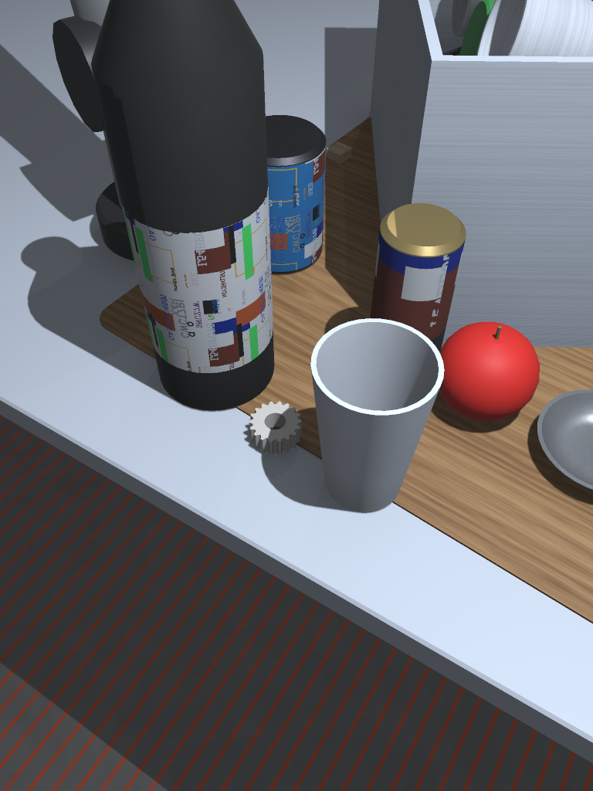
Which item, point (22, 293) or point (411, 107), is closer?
point (411, 107)

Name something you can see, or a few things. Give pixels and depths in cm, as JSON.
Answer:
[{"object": "block", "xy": [338, 152], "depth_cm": 71.6}, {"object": "gear", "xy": [275, 436], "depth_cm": 47.2}]

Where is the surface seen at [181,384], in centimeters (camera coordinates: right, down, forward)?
(-8.1, -0.8, 49.3)

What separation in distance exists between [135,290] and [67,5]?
654 millimetres

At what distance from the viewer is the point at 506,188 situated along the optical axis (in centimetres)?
44.4

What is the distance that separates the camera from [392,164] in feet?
1.86

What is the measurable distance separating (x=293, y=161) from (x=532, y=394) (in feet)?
0.80

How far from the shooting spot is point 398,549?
1.431ft

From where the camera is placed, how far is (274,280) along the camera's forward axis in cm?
60.2

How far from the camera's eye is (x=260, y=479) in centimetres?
47.0

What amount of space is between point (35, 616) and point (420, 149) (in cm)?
125.1

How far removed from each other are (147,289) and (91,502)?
1190mm

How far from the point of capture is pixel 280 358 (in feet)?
1.78

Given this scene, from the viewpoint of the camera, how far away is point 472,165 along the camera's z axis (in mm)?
433

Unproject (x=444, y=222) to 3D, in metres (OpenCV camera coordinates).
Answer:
(0.091, -0.107, 0.432)

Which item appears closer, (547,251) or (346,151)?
(547,251)

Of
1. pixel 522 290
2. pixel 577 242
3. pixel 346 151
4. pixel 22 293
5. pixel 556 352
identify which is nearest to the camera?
pixel 577 242

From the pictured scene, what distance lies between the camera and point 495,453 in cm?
48.2
